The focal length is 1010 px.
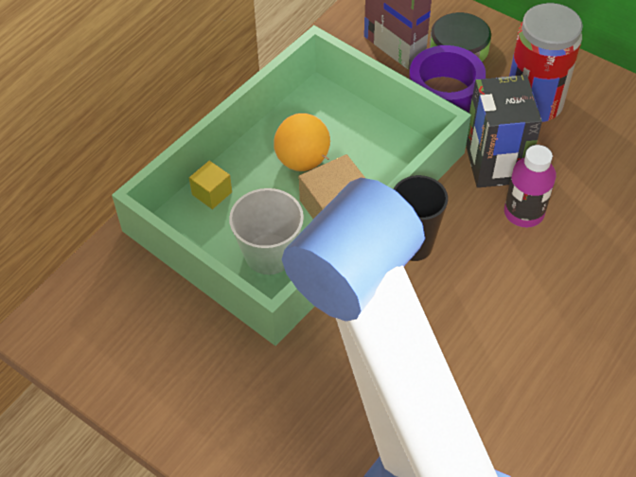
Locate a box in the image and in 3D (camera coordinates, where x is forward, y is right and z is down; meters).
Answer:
[501, 128], at (1.216, 0.220, -0.132)

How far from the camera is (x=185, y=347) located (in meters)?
1.176

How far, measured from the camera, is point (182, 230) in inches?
50.02

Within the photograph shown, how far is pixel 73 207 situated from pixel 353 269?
1084 mm

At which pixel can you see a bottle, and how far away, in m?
(530,187), 1.209 m

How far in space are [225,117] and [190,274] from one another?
223 millimetres

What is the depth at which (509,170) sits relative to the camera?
1286 millimetres

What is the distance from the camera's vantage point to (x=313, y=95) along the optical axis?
140.3 centimetres

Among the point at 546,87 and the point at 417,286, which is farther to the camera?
the point at 546,87

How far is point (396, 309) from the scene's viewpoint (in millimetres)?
745

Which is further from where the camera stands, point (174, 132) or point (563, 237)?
point (174, 132)

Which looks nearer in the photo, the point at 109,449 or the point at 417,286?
the point at 417,286

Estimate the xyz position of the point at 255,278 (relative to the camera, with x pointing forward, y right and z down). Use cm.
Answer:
(122.8, -7.7, 4.9)

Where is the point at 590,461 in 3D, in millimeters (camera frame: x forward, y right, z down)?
(1092, 293, 240)

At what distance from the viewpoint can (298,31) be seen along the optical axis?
7.917 ft

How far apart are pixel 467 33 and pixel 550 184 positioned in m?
0.315

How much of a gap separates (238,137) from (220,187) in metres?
0.112

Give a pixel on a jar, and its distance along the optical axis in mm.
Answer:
(548, 54), 1265 mm

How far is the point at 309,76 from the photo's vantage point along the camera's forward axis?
142.2 cm

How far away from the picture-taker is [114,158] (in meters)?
1.739

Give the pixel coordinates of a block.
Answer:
(210, 185)
